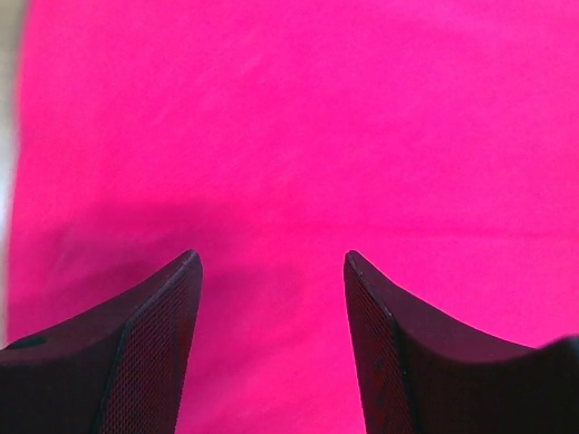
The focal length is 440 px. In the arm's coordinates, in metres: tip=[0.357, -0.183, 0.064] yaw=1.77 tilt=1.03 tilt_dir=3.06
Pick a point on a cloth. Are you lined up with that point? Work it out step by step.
Cloth: pixel (274, 103)
Where the gripper would land if lowered straight down: (226, 257)
Gap right in the picture ~ 0.022 m
Gap up in the picture ~ 0.073 m
Picture right, in the arm's axes = (cos(yaw), sin(yaw)) = (cos(1.77), sin(1.77)) = (-0.198, 0.980)
Picture up, in the arm's axes = (-sin(yaw), cos(yaw)) = (-0.980, -0.198)
Move = gap right * picture right + gap up * picture up = 0.022 * (-0.198, 0.980) + 0.073 * (-0.980, -0.198) = (-0.076, 0.007) m
Goal = tip + move = (0.357, -0.183) + (-0.076, 0.007) = (0.281, -0.176) m
Length of the move = sqrt((-0.076)**2 + 0.007**2) = 0.076 m
Lined up (within 0.02 m)? 0.076 >= 0.02, so no
